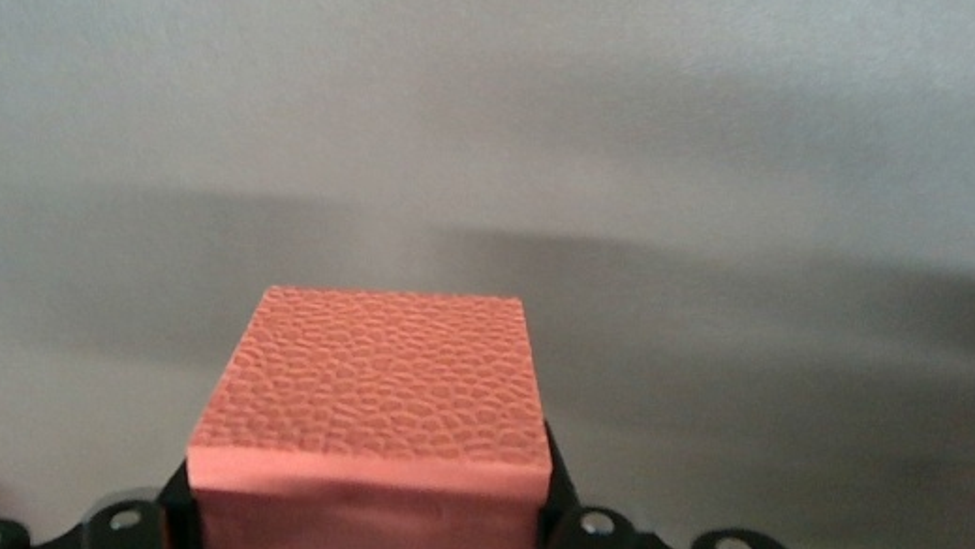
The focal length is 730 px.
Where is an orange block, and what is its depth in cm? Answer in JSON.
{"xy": [369, 454], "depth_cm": 12.0}
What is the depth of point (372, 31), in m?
0.26
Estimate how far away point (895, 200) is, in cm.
27.2
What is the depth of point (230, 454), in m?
0.12
